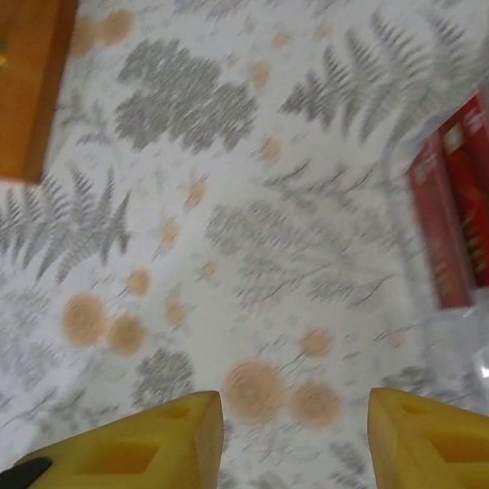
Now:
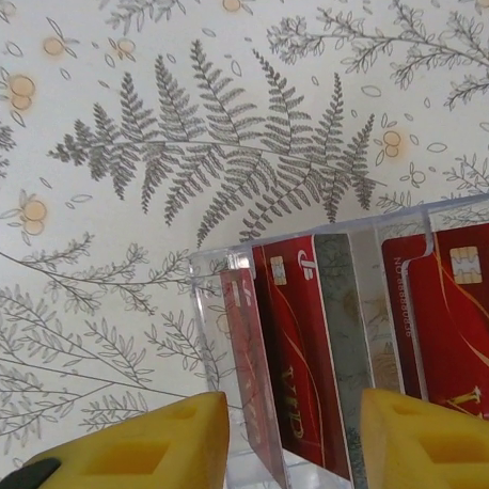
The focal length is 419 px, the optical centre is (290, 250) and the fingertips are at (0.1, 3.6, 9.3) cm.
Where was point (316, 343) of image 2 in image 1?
out of view
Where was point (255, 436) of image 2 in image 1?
[445, 286]
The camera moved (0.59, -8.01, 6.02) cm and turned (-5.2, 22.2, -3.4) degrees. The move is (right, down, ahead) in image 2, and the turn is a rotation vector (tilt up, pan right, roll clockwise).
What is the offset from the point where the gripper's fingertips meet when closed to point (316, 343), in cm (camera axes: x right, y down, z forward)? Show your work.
Match in image 1: out of view, so can't triangulate
Depth by eye ≈ 14.2 cm
Right of the camera = (x - centre x) × depth / focal length = (316 - 290) × 14.2 / 419 = 0.9 cm
Down from the camera = (y - centre y) × depth / focal length = (343 - 250) × 14.2 / 419 = 3.2 cm
Offset = (right, down, depth) - fingertips = (0.9, 3.2, 14.2) - (0.1, 3.6, 9.3) = (0.8, -0.4, 4.9) cm
Would the fingertips close on that exact spot? no
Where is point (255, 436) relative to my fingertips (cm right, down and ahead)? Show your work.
Match in image 1: (445, 286)
Lens distortion: small
With the camera's turn undone = (445, 286) rotated by (5.2, -22.2, 3.4) degrees = (275, 250)
Disparity in y = 250 - 436 = -186 px
Pixels from centre = 250 - 250 = 0 px
Depth = (focal length × move down - pixels from centre × move ahead) / disparity = (419 × (-8.01) - 0 × 6.02) / (-186) = (-3356.19 - 0) / (-186) = -3356.19 / (-186) = 18.0 cm
Right of the camera = (x - centre x) × depth / focal length = (255 - 290) × 18.0 / 419 = -1.5 cm
Down from the camera = (y - centre y) × depth / focal length = (436 - 250) × 18.0 / 419 = 8.0 cm
Offset = (right, down, depth) - fingertips = (-1.5, 8.0, 18.0) - (0.1, 3.6, 9.3) = (-1.6, 4.4, 8.7) cm
Would the fingertips close on that exact spot? no
